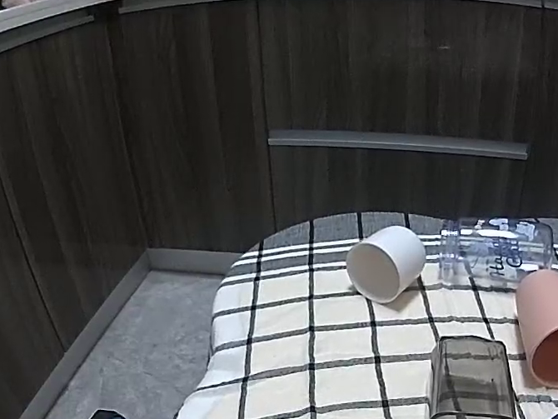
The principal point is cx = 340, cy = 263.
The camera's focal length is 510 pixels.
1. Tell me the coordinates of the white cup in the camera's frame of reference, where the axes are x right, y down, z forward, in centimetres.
[4.8, -0.9, 51.2]
